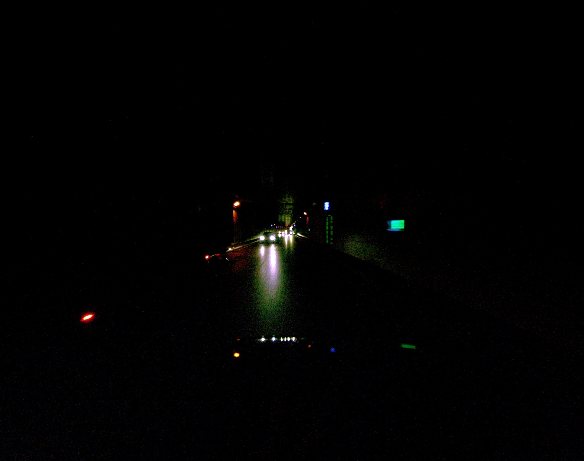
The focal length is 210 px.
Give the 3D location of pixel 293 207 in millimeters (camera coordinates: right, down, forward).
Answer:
(78, -3293, 26635)

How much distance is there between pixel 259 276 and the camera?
7.50 meters

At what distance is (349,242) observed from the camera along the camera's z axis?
32.9 feet

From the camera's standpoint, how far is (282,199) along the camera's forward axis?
65.0 feet

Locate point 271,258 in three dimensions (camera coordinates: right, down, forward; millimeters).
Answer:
(-1290, 1528, 12194)

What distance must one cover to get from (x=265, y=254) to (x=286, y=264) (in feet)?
16.0

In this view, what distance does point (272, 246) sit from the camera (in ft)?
69.1

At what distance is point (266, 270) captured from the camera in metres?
8.61

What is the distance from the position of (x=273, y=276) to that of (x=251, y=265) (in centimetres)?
274

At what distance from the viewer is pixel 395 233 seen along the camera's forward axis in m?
5.59

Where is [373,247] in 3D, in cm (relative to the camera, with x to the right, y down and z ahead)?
(278, 51, 708)

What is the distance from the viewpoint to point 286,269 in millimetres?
8764

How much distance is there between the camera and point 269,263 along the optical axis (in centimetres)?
1030

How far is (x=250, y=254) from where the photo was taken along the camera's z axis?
1449cm
